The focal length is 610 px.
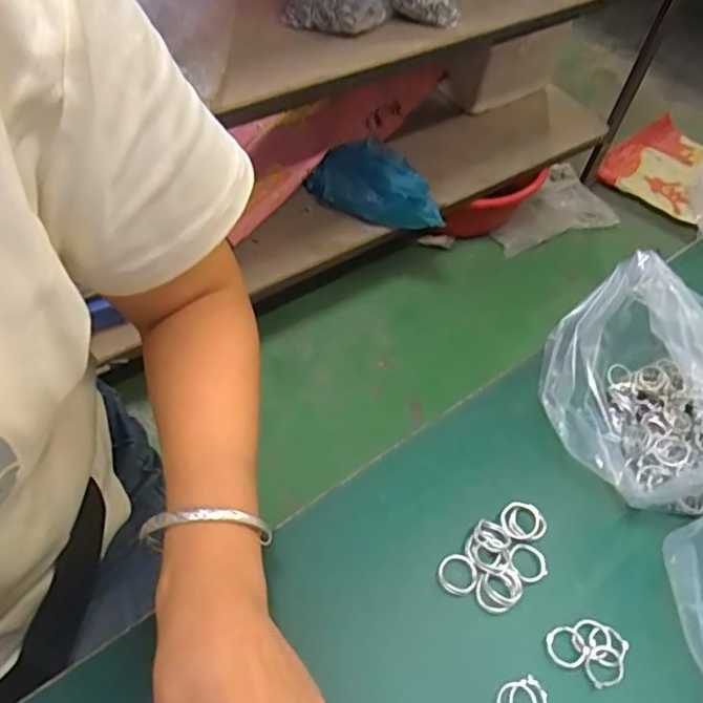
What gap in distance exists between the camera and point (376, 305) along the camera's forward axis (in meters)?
1.36

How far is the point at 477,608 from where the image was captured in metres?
0.35

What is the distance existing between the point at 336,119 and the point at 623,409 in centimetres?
103.6

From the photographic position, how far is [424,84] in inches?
52.93

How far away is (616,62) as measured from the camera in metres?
1.88

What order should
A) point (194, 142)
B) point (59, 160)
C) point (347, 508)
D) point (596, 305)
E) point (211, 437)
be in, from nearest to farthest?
point (59, 160) → point (194, 142) → point (211, 437) → point (347, 508) → point (596, 305)

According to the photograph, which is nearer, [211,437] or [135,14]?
[135,14]

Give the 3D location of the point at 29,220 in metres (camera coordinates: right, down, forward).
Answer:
(-0.113, -0.046, 0.214)

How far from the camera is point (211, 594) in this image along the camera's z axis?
0.873 feet

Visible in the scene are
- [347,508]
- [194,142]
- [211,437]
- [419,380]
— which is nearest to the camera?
[194,142]

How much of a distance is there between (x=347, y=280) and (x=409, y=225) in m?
0.23

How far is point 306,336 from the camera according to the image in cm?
128.2

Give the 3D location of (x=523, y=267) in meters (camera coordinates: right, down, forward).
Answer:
(0.422, -0.208, 1.500)

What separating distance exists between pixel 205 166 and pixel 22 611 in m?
0.30

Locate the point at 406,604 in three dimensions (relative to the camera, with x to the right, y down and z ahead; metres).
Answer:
(0.032, 0.146, 0.350)

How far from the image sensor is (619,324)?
442 mm

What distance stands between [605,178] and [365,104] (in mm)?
733

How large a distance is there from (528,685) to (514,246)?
4.288 feet

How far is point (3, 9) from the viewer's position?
0.19 metres

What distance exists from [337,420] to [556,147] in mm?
789

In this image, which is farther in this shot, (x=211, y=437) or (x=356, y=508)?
(x=356, y=508)

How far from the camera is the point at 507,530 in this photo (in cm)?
37.4

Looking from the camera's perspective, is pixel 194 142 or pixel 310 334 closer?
pixel 194 142
